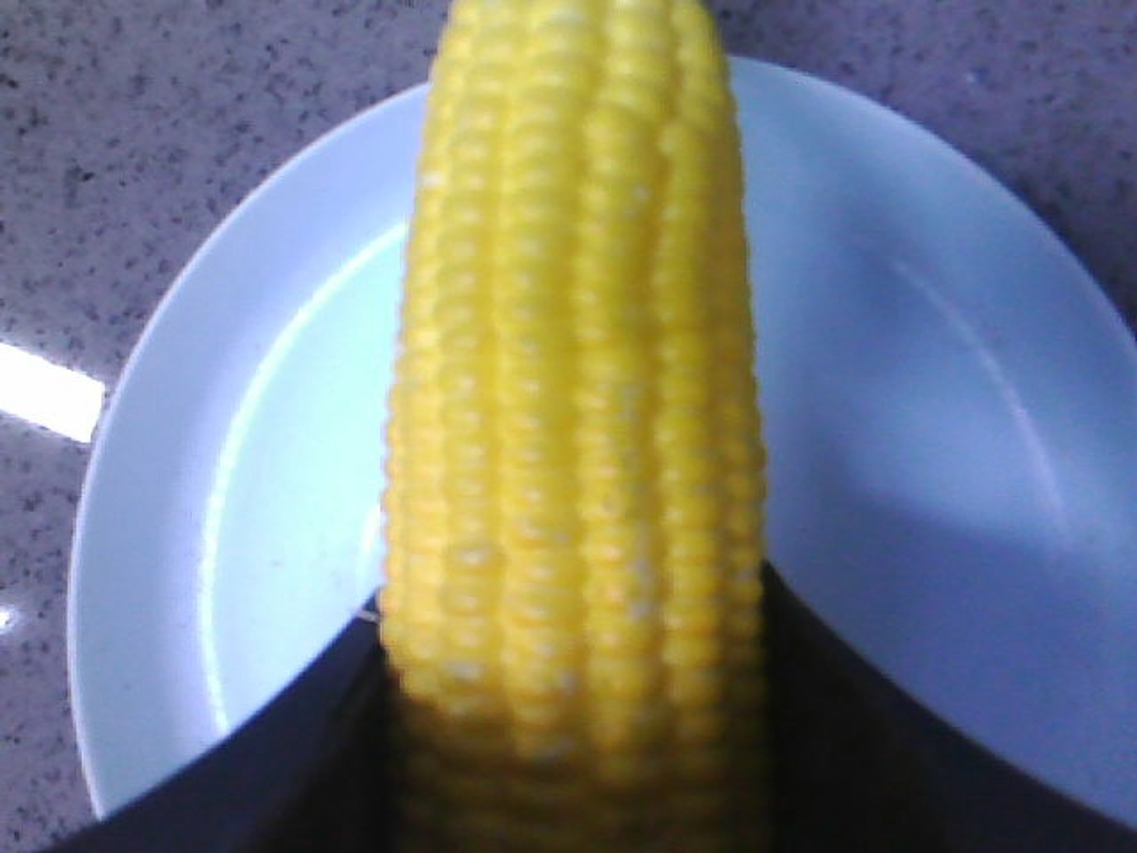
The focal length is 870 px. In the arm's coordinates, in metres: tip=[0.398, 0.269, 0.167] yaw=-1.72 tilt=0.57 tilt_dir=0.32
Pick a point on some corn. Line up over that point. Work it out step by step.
Corn: pixel (578, 409)
Spot straight below the gripper: (647, 618)
Offset right in the image ≈ 0.008 m (measured in the arm's xy plane; from this camera angle, the point appears left of the landing spot)
Offset up in the image ≈ 0.027 m
Image right, in the arm's axes = (cos(yaw), sin(yaw)) = (cos(-1.72), sin(-1.72)) = (-0.149, -0.989)
Image up, in the arm's axes = (-sin(yaw), cos(yaw)) = (0.989, -0.149)
Move = offset right * image right + offset up * image up = 0.008 * (-0.149, -0.989) + 0.027 * (0.989, -0.149) = (0.026, -0.012) m
Goal = tip + move = (0.398, 0.269) + (0.026, -0.012) = (0.424, 0.257) m
Distance to move = sqrt(0.026^2 + (-0.012)^2) = 0.029 m
Lined up already (within 0.02 m)? 0.029 >= 0.02, so no
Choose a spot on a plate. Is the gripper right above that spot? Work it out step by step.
Plate: pixel (942, 446)
Spot straight below the gripper: (647, 618)
Offset right in the image ≈ 0.049 m
Offset up in the image ≈ 0.028 m
Image right, in the arm's axes = (cos(yaw), sin(yaw)) = (cos(-1.72), sin(-1.72)) = (-0.149, -0.989)
Image up, in the arm's axes = (-sin(yaw), cos(yaw)) = (0.989, -0.149)
Move = offset right * image right + offset up * image up = 0.049 * (-0.149, -0.989) + 0.028 * (0.989, -0.149) = (0.020, -0.053) m
Goal = tip + move = (0.398, 0.269) + (0.020, -0.053) = (0.418, 0.216) m
Distance to move = sqrt(0.020^2 + (-0.053)^2) = 0.057 m
Lined up (within 0.02 m)? 0.057 >= 0.02, so no
